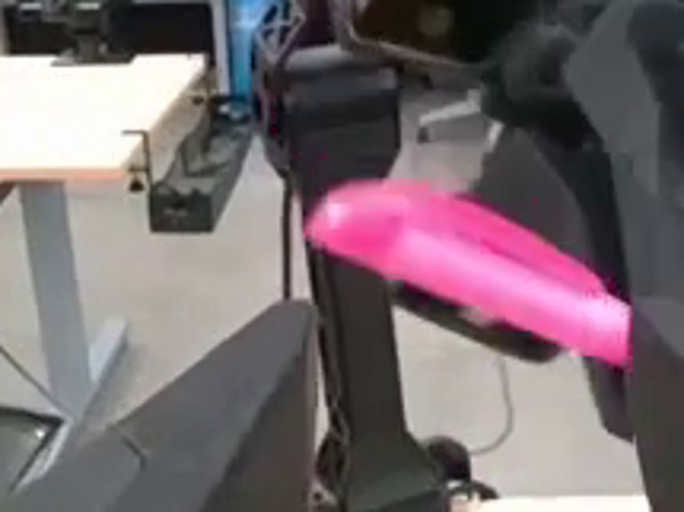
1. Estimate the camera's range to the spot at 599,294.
about 19.3 centimeters
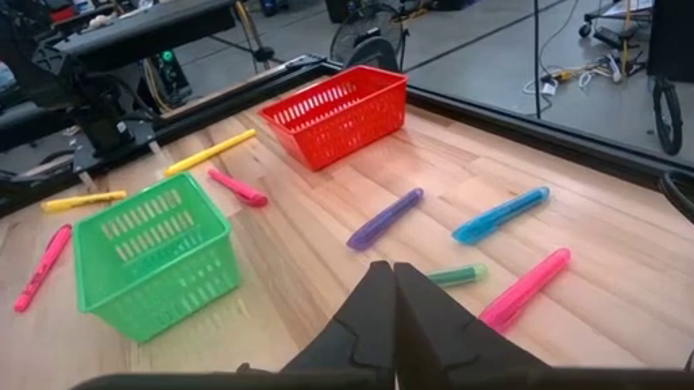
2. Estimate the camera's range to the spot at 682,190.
about 29.3 centimeters
